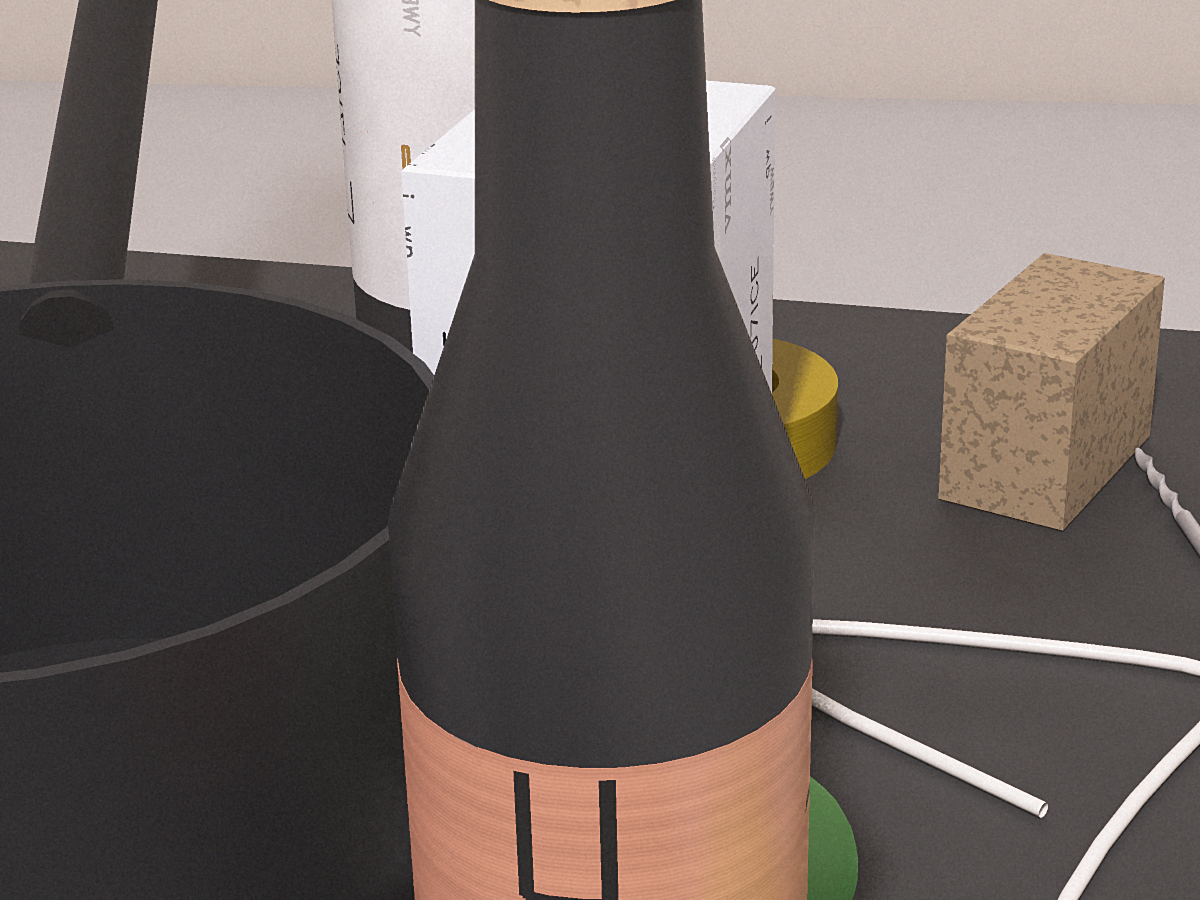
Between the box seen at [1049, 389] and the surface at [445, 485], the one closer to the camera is the surface at [445, 485].
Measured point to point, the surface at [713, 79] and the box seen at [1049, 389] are 2.76 m apart.
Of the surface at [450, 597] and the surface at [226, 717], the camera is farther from the surface at [226, 717].
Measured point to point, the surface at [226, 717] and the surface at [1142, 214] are 2.59 m apart.
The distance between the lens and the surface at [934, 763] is 0.50 m.
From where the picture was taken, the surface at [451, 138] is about 0.51 m away.
